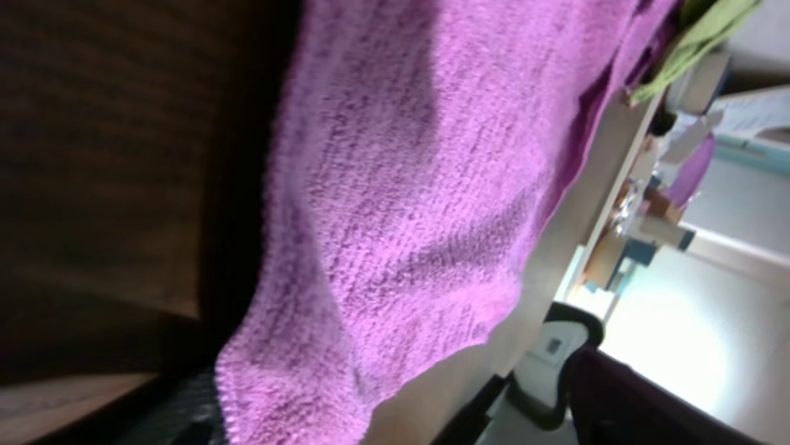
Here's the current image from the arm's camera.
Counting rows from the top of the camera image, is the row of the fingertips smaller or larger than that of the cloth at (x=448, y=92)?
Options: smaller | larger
larger
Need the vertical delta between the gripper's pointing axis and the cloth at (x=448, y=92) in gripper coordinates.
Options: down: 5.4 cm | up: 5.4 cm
up: 5.4 cm
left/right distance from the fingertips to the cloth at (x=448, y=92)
Right: 1.7 cm
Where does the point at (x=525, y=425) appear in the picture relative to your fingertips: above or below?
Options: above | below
below
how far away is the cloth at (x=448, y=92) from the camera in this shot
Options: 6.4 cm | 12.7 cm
12.7 cm
